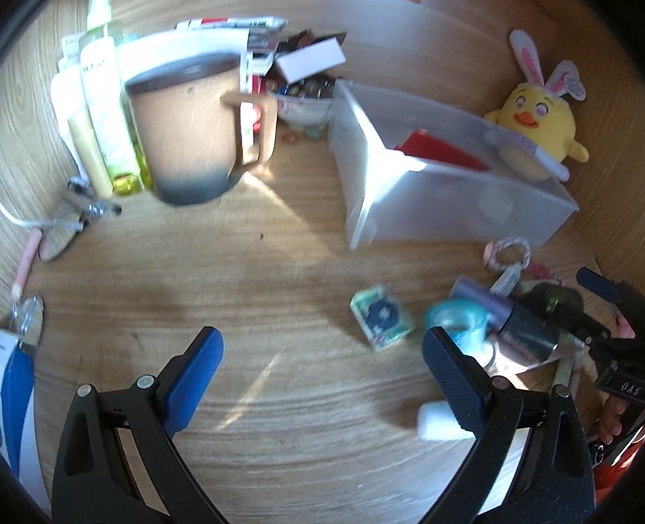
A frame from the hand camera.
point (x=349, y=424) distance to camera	0.11 metres
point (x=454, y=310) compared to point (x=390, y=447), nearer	Point (x=390, y=447)
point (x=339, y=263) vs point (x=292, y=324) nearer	Point (x=292, y=324)
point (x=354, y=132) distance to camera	0.16 metres
